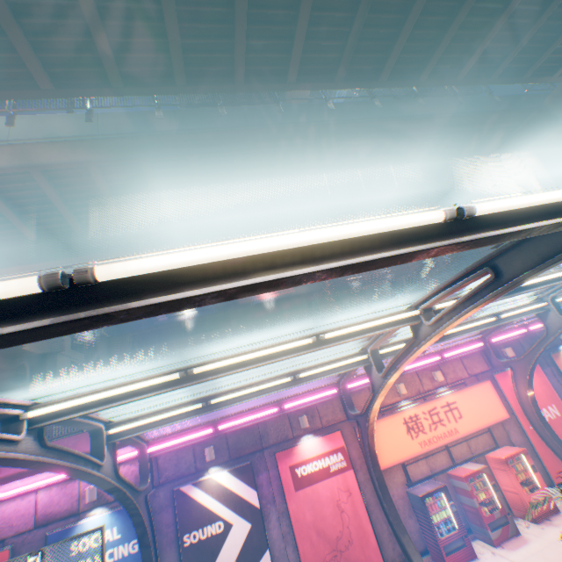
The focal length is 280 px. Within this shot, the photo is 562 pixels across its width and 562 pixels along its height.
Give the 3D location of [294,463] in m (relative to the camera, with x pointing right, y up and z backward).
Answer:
(0.49, -6.62, -10.21)

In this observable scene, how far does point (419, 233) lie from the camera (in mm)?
2094

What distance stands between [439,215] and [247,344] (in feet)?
105

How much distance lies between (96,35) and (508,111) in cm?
1909

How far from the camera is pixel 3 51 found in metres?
6.96

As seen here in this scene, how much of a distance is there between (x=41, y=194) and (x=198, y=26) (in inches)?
331

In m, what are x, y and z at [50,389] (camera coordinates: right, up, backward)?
(-15.36, -7.22, -18.72)

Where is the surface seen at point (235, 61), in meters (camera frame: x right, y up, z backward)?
(-1.33, 6.46, -8.25)

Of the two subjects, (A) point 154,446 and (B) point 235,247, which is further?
(A) point 154,446

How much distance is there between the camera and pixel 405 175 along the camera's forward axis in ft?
52.0

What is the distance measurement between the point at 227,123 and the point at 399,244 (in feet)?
38.8

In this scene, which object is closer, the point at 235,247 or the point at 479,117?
the point at 235,247

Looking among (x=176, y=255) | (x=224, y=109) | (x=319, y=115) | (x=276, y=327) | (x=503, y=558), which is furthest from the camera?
(x=276, y=327)

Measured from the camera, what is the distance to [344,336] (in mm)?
5488

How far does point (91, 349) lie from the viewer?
3000cm

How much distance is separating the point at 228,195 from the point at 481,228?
12495 millimetres

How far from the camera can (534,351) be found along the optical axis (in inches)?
416

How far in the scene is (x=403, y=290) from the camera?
87.0 ft

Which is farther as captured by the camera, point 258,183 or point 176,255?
point 258,183

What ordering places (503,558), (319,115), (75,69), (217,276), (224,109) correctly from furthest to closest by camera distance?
1. (319,115)
2. (224,109)
3. (503,558)
4. (75,69)
5. (217,276)

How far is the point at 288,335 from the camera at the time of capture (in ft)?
111

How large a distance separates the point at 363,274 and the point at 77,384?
126ft

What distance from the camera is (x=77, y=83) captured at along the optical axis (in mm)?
7938
